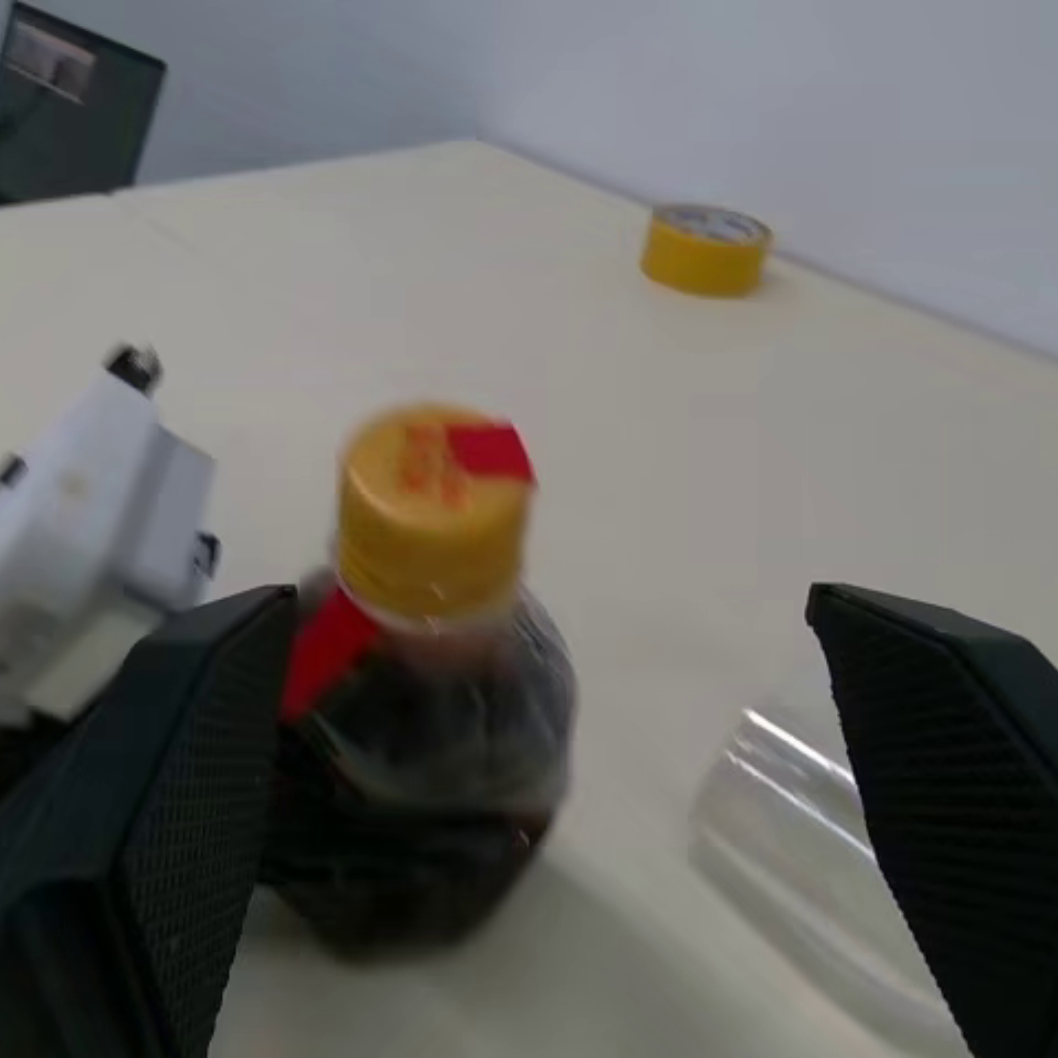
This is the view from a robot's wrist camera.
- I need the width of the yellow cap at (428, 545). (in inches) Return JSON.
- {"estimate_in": 1.0}
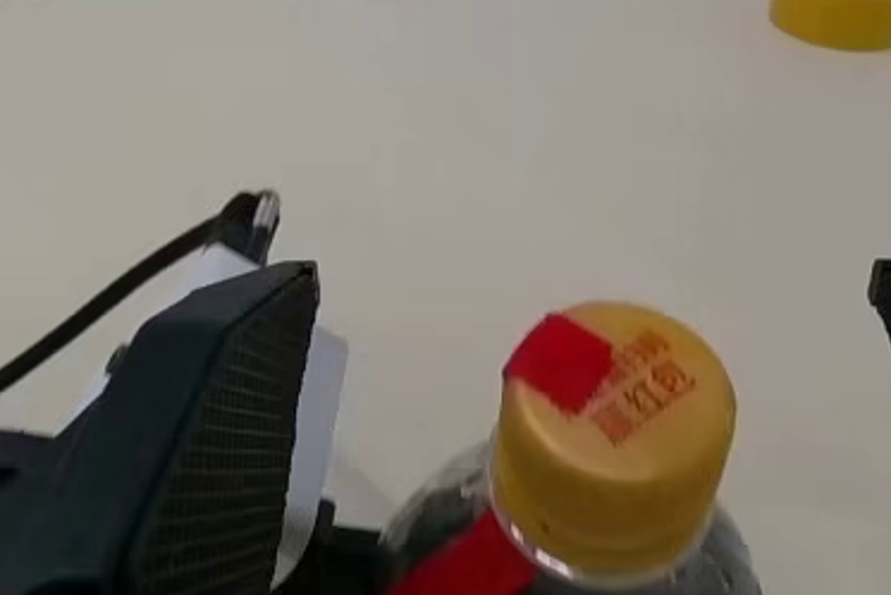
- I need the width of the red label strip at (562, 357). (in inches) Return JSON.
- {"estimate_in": 0.5}
